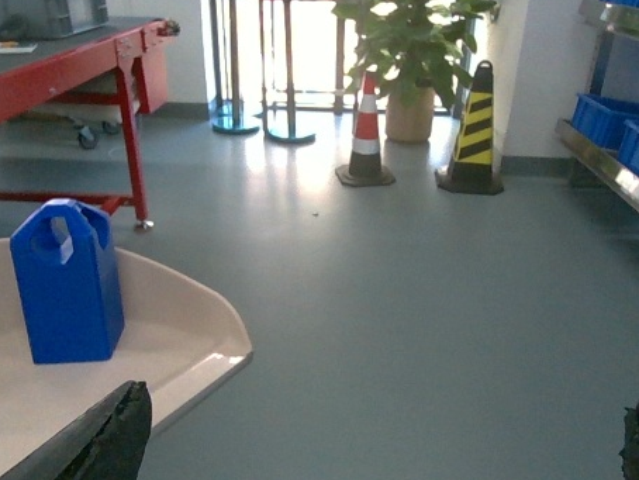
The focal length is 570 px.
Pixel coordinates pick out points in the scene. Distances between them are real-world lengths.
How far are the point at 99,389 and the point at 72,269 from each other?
6.8cm

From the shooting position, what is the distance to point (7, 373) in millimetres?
324

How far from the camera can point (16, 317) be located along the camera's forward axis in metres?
0.352

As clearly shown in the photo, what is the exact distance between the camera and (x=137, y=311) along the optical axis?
14.11 inches

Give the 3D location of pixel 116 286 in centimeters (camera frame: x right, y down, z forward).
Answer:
(-12.4, 2.9, 34.8)

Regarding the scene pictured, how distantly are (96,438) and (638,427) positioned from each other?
3.42 inches

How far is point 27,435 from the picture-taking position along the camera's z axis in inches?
11.17

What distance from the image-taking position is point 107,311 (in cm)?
32.9

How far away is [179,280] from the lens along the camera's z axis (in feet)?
1.173

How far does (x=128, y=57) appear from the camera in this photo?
2137 mm

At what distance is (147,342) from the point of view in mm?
344

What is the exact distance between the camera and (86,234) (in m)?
0.312

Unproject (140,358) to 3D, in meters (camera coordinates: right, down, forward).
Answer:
(-0.105, 0.070, 0.334)

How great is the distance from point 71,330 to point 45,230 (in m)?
0.058

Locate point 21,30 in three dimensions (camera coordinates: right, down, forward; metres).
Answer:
(-0.965, -0.682, 1.844)
